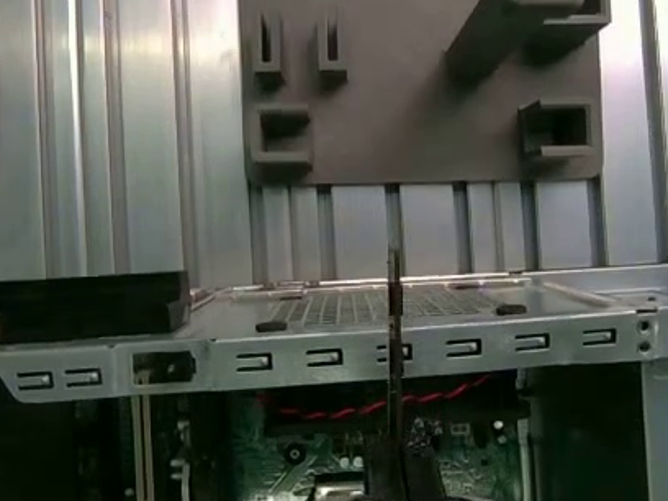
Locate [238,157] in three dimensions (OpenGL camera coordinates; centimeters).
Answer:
(-5.5, 5.4, -37.4)

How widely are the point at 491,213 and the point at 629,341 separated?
0.574 feet

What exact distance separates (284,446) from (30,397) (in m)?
0.184

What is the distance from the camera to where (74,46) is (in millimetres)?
372

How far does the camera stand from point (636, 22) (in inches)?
14.51

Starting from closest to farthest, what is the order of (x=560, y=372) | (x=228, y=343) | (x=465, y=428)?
(x=228, y=343), (x=560, y=372), (x=465, y=428)

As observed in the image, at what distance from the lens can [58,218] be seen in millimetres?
376

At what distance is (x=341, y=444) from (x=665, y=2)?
31.9 cm

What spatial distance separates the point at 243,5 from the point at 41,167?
0.149m

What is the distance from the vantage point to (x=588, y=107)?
1.081ft

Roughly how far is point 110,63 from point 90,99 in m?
0.024

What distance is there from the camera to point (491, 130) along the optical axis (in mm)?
368

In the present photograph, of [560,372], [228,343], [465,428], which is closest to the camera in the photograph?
[228,343]

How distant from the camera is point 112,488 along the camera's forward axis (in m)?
0.365

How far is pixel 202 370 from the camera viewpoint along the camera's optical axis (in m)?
0.208

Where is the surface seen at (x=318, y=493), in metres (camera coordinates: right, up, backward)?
(-0.008, -0.132, -0.363)

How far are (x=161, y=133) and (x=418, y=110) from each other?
0.488 feet

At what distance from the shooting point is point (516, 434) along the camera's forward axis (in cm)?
36.7

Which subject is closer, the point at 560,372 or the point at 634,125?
the point at 560,372

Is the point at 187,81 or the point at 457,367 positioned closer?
the point at 457,367

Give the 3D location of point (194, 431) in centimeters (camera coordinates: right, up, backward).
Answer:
(-6.3, -8.1, -30.1)

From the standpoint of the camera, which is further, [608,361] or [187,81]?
[187,81]

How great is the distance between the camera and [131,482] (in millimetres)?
362
